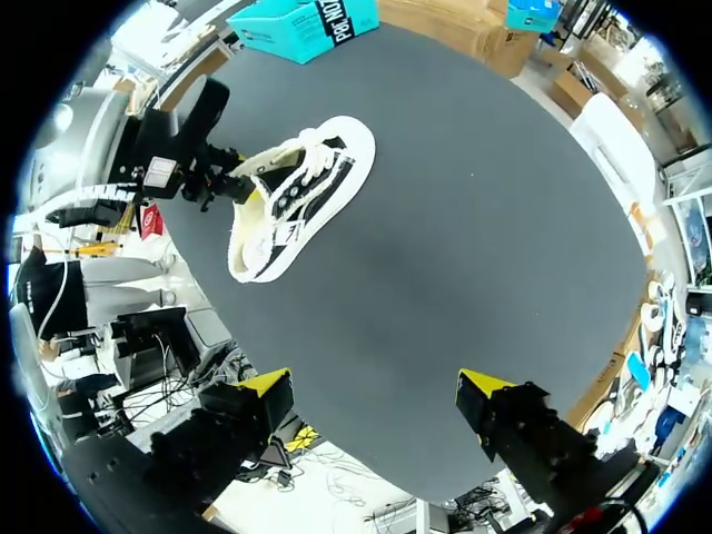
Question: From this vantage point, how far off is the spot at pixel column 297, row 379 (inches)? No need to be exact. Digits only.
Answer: 12

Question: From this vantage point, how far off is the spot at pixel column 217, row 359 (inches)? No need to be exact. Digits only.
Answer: 38

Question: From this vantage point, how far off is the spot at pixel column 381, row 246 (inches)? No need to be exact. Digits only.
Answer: 12

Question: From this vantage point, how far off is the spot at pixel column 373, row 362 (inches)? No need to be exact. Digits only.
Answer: 12

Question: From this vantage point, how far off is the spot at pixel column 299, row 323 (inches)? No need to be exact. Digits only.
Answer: 12

